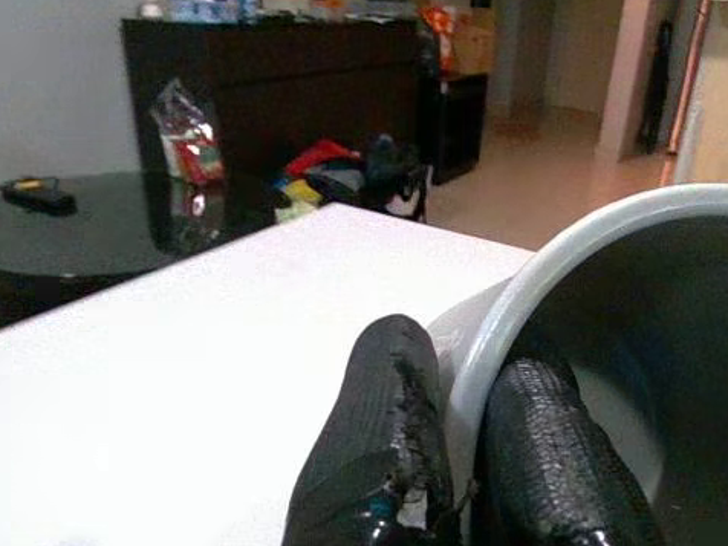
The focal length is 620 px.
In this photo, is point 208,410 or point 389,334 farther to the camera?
point 208,410

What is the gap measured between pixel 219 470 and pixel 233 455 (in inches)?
0.50

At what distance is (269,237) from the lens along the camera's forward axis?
2.027 ft

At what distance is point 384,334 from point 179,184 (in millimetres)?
1540

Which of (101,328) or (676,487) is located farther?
(101,328)

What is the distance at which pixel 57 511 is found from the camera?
0.293m

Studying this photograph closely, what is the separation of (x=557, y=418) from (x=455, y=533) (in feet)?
0.053

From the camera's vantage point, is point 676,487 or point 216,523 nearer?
point 676,487

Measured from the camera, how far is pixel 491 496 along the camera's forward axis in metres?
0.065

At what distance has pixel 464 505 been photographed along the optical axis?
0.228ft

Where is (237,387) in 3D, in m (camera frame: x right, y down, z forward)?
(-0.076, 0.070, 0.383)

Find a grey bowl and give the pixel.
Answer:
[676,285]

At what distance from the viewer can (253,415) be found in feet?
1.173

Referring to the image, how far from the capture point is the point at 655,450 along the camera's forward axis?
0.451 feet

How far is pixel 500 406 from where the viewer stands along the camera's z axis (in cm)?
7.1

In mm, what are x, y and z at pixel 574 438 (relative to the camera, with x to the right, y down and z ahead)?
(22, 17, 62)

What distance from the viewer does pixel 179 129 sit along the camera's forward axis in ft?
5.058
